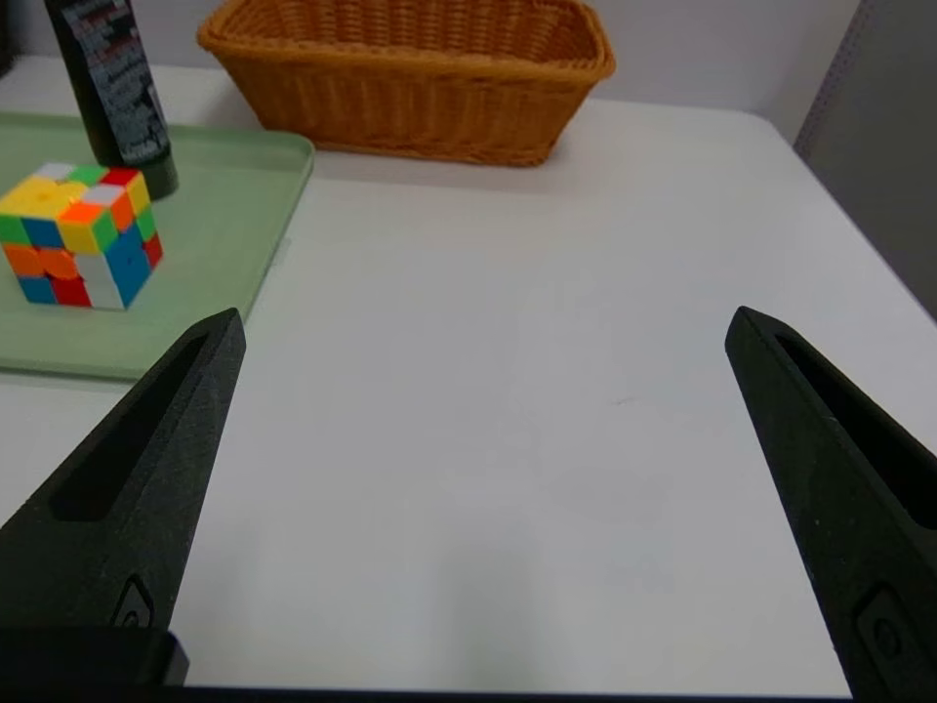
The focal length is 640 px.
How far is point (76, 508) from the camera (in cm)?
7.6
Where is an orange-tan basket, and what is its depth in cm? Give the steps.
Location: (426, 79)
Endpoints: (235, 82), (596, 82)
Apparent size = 596 - 235 = 361 px
True size: about 24.9 cm
Depth = focal length * true size / apparent size = 640 * 24.9 / 361 = 44.1 cm
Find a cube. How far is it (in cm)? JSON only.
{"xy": [74, 227], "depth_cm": 30.1}
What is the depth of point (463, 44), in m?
0.561
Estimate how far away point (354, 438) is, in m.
0.284
